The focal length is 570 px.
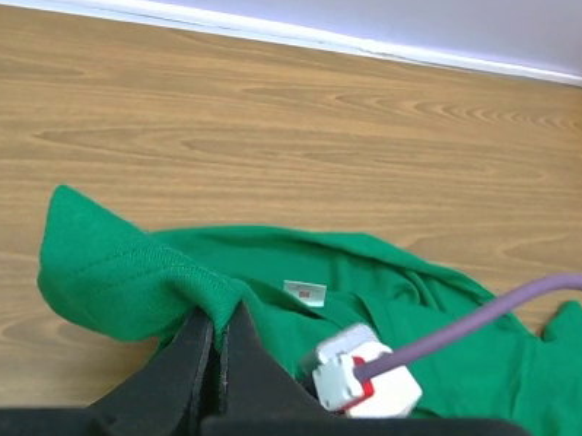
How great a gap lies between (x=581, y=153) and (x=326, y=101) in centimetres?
31.2

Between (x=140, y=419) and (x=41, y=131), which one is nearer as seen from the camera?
(x=140, y=419)

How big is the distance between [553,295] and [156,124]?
0.401 m

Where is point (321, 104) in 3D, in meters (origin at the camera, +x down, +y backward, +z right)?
(-0.113, -0.578, 0.029)

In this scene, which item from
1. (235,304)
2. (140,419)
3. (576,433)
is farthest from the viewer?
(576,433)

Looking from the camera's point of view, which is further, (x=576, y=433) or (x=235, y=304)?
(x=576, y=433)

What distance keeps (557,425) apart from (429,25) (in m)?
0.424

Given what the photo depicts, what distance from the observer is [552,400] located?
48.7 centimetres

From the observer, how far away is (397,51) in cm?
65.6

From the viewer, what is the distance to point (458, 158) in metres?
0.604

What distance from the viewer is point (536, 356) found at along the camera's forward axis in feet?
1.626

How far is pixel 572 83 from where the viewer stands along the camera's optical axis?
0.739 metres

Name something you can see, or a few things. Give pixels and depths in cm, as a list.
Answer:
- small white neck label (305,293): 44.8 cm

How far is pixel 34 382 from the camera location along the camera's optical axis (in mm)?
363

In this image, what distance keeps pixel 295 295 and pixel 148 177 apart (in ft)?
0.514

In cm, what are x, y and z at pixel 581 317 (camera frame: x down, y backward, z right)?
(9.1, -54.0, 26.5)

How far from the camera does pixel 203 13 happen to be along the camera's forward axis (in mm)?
582

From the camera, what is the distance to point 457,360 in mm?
467
